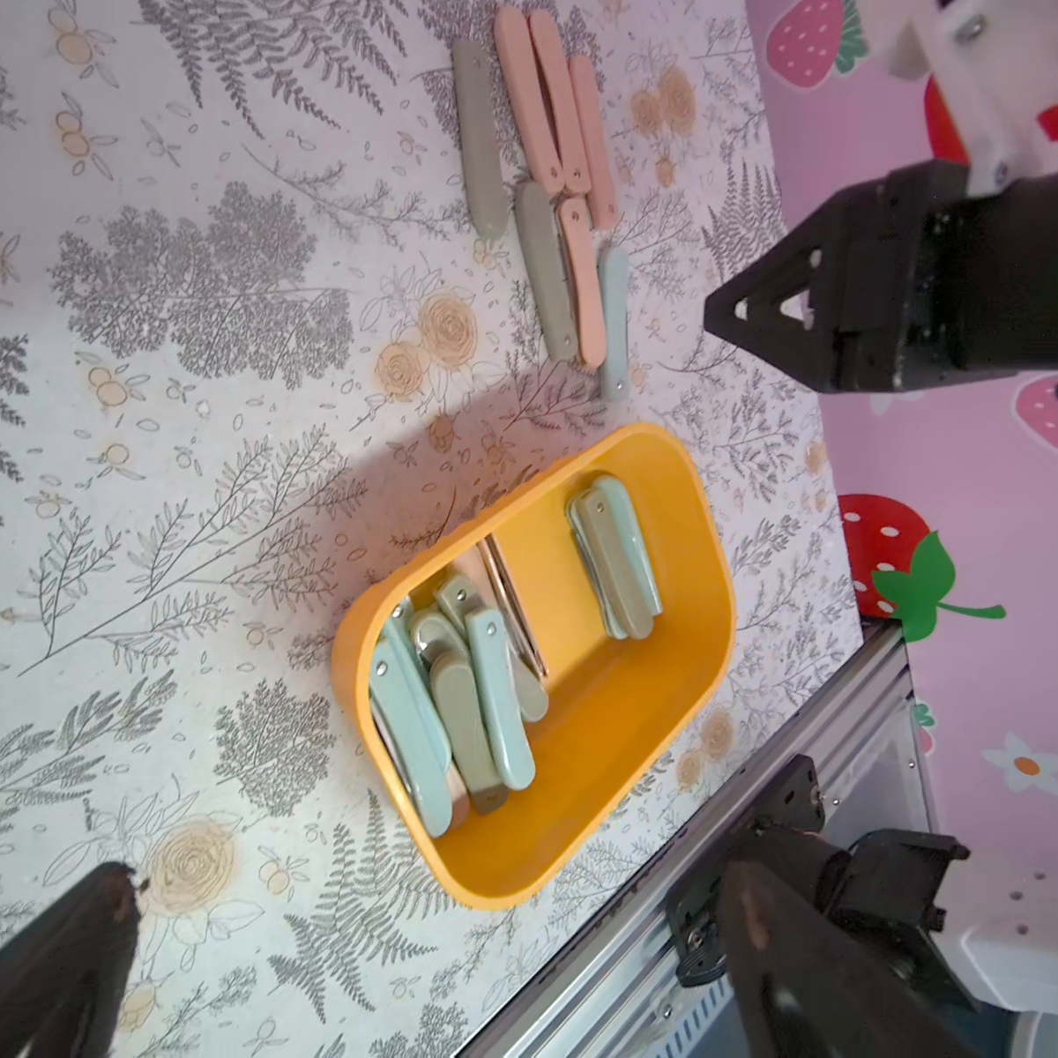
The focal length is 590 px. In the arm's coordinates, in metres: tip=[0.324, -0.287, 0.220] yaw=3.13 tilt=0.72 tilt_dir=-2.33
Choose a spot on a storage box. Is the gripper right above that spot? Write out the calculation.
Storage box: pixel (632, 689)
Spot straight below the gripper: (211, 682)
Gap right in the image: about 0.249 m
Gap up in the image: about -0.023 m
Image right, in the arm's axes = (cos(yaw), sin(yaw)) = (cos(3.13), sin(3.13)) = (-1.000, 0.012)
Image up, in the arm's axes = (-sin(yaw), cos(yaw)) = (-0.012, -1.000)
Move = gap right * image right + gap up * image up = 0.249 * (-1.000, 0.012) + (-0.023) * (-0.012, -1.000) = (-0.249, 0.026) m
Goal = tip + move = (0.324, -0.287) + (-0.249, 0.026) = (0.075, -0.261) m
Distance to move = sqrt((-0.249)^2 + 0.026^2) = 0.250 m
Lined up (within 0.02 m)? 0.250 >= 0.02, so no
